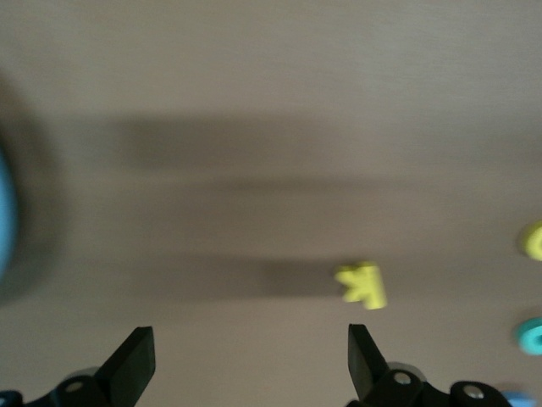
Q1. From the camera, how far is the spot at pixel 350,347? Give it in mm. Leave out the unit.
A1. 144

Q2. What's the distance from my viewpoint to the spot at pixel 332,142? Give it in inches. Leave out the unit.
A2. 7.5

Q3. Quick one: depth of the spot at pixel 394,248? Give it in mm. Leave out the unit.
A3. 209

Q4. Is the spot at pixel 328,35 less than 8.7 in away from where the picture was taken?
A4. yes

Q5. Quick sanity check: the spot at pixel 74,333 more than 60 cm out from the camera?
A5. no

